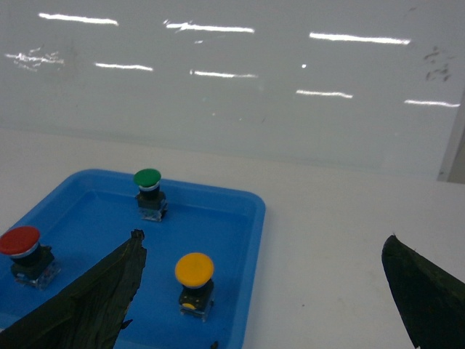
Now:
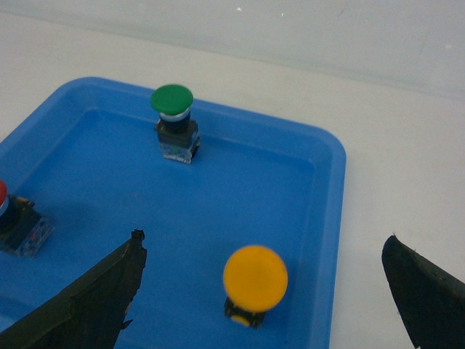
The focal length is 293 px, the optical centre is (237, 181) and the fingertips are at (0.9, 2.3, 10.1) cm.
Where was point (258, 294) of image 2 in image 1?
[195, 276]
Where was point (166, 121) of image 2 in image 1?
[143, 191]
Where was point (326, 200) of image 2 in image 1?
[250, 235]
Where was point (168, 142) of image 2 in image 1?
[144, 206]
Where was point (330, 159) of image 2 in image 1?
[255, 211]
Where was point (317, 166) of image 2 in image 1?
[248, 217]
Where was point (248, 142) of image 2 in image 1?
[202, 205]
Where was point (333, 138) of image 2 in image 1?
[257, 197]
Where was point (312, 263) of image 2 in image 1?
[239, 275]
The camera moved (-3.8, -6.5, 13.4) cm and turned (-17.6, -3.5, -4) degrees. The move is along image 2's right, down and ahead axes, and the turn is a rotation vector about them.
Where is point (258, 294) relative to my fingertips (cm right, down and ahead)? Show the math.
Match in image 1: (195, 276)
Lens distortion: small
With the camera's turn undone = (195, 276) rotated by (17.6, 3.5, 4) degrees = (212, 180)
Disparity in y = 180 - 294 = -114 px
Pixels from centre = 180 - 181 = -1 px
Depth = (focal length · move down - pixels from centre · move ahead) / disparity = (293 · (-6.5) - (-1) · 13.4) / (-114) = (-1904.5 - (-13.4)) / (-114) = -1891.1 / (-114) = 16.6 cm
Right of the camera = (x - centre x) · depth / focal length = (258 - 237) · 16.6 / 293 = 1.2 cm
Down from the camera = (y - centre y) · depth / focal length = (294 - 181) · 16.6 / 293 = 6.4 cm
From the fingertips = (right, down, depth) - fingertips = (1.2, 6.4, 16.6) - (0.9, 2.3, 10.1) = (0.3, 4.1, 6.5) cm
Is that point where the fingertips would close? no
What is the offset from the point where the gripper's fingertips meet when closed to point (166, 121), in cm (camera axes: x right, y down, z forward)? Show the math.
Match in image 1: (143, 191)
Lens distortion: small
With the camera's turn undone = (143, 191) rotated by (17.6, 3.5, 4) degrees = (162, 93)
Disparity in y = 93 - 121 = -28 px
Pixels from centre = 93 - 181 = -88 px
Depth = (focal length · move down - pixels from centre · move ahead) / disparity = (293 · (-6.5) - (-88) · 13.4) / (-28) = (-1904.5 - (-1179.2)) / (-28) = -725.3 / (-28) = 25.9 cm
Right of the camera ≈ -6.3 cm
Down from the camera ≈ -5.4 cm
From the fingertips = (right, down, depth) - fingertips = (-6.3, -5.4, 25.9) - (0.9, 2.3, 10.1) = (-7.2, -7.7, 15.8) cm
Is that point where the fingertips would close? no
